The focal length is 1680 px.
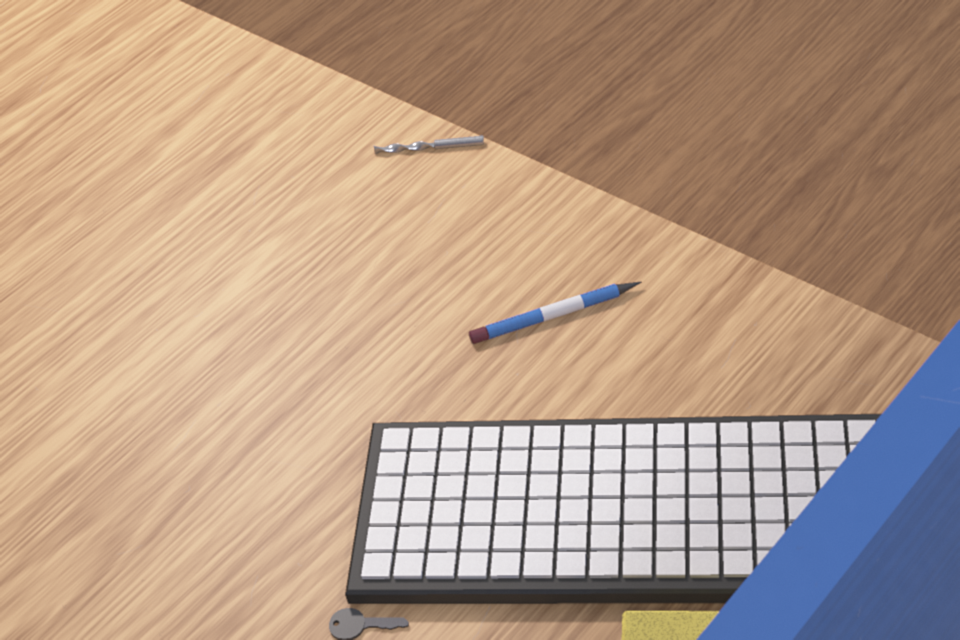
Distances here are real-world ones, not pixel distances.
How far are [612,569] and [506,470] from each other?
0.323 feet

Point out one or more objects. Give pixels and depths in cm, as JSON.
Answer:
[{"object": "key", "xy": [358, 624], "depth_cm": 97.0}]

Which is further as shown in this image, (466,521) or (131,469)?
(131,469)

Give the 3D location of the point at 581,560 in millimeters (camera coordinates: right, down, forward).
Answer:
(58, 138, 965)

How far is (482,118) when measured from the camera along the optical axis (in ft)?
8.33

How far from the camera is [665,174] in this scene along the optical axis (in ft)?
7.88

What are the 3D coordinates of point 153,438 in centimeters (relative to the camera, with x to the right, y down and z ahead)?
(-21.3, 7.7, 109.3)

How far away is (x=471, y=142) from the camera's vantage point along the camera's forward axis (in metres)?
1.25

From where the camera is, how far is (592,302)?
1.12 meters

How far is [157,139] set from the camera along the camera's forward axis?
1.31 metres

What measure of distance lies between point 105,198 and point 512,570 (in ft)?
1.60

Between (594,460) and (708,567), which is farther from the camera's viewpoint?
(594,460)

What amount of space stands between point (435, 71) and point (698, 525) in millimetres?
1749

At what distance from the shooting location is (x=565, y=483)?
100.5 cm

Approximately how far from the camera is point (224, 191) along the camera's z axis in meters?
1.25

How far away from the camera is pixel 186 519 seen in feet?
3.42

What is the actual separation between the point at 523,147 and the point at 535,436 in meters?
1.49

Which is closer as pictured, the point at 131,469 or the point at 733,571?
the point at 733,571
